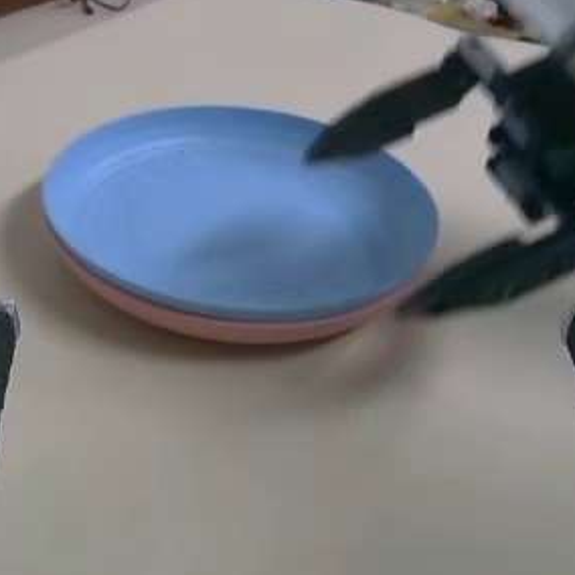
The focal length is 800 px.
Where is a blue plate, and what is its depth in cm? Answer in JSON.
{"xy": [197, 207], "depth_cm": 41.2}
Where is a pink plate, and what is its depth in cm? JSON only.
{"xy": [237, 333], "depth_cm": 31.8}
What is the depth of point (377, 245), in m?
0.39
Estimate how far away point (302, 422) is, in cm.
30.3
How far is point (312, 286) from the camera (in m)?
0.36
